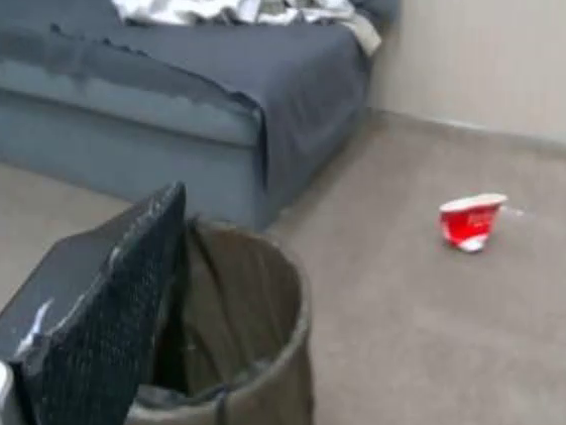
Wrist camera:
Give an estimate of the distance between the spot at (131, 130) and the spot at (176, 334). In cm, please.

61 cm

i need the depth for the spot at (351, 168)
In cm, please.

134 cm

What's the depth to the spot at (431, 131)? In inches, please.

59 in

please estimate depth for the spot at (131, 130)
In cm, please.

115 cm

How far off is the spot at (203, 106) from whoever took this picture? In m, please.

1.01 m

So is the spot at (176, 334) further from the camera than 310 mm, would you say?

yes

